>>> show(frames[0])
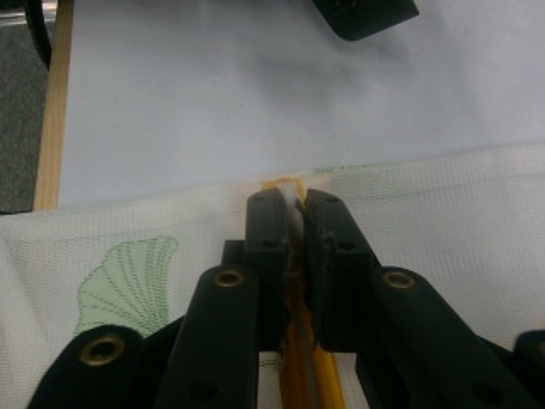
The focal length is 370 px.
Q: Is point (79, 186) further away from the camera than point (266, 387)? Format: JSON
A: {"estimate": true}
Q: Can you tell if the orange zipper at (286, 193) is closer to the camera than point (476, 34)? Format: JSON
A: {"estimate": true}
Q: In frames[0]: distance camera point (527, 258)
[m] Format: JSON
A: {"estimate_m": 0.116}
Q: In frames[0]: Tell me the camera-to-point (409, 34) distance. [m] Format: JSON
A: {"estimate_m": 0.151}
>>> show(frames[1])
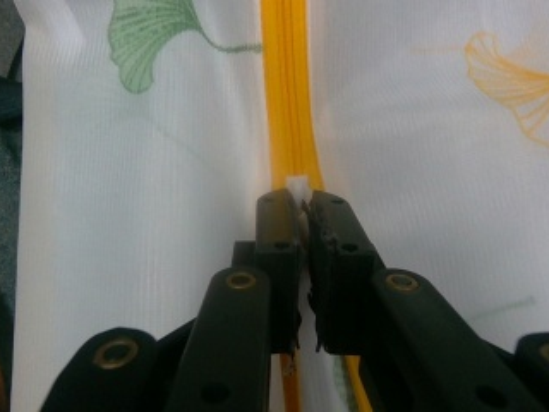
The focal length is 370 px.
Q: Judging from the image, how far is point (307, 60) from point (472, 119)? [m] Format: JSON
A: {"estimate_m": 0.057}
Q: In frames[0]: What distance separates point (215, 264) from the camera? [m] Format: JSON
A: {"estimate_m": 0.102}
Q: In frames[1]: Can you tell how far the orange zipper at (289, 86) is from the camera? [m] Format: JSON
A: {"estimate_m": 0.108}
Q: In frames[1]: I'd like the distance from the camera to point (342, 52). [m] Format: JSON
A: {"estimate_m": 0.112}
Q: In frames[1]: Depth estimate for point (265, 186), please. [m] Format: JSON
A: {"estimate_m": 0.108}
